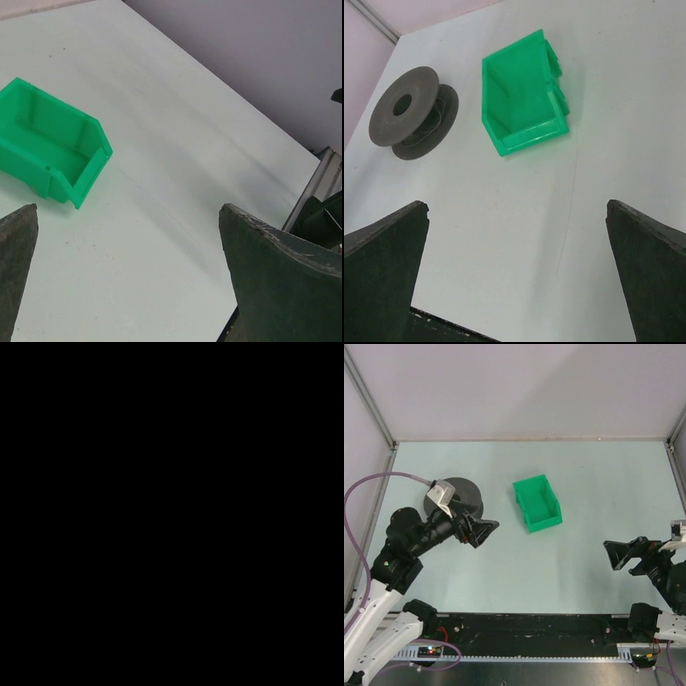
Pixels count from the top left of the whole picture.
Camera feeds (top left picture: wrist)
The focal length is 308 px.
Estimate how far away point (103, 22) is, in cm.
76.8
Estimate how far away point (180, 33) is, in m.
0.863
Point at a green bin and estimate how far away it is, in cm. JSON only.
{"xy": [19, 160], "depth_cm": 40.7}
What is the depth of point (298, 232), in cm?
55.0
